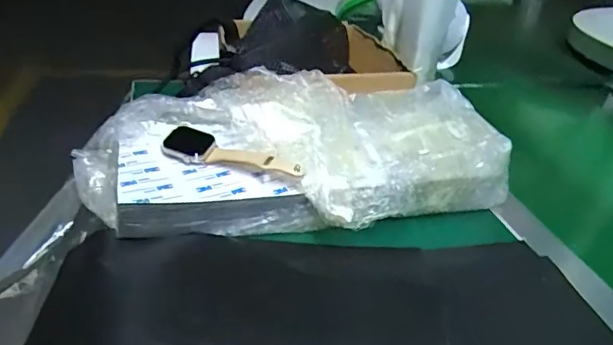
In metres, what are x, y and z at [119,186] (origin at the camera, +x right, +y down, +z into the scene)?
(-0.147, 0.011, 0.377)

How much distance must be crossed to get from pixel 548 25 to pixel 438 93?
1559mm

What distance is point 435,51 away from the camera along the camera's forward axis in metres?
0.634

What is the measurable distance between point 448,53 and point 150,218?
0.668 m

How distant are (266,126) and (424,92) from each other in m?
0.186

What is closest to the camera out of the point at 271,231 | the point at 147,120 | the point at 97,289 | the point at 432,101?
the point at 97,289

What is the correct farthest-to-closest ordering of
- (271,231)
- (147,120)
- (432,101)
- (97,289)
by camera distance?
1. (432,101)
2. (147,120)
3. (271,231)
4. (97,289)

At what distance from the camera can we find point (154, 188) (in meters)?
0.384

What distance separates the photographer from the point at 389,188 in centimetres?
40.9

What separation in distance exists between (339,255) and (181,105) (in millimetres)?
205

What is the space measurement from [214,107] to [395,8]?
32.5 centimetres

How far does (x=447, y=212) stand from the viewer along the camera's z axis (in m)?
0.450

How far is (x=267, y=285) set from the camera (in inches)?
14.29

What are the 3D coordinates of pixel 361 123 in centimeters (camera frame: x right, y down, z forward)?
(5.3, -4.8, 46.8)

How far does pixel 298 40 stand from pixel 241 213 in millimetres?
216

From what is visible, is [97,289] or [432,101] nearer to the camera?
[97,289]

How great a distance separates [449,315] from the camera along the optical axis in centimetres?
33.5

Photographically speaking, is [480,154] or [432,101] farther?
[432,101]

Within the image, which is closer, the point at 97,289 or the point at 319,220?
the point at 97,289

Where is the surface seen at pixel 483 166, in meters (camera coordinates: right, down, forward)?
(0.158, -0.005, 0.430)

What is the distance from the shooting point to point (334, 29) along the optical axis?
20.68 inches

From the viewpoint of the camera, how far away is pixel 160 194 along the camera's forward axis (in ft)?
1.239

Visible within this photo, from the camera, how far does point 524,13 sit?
1860mm
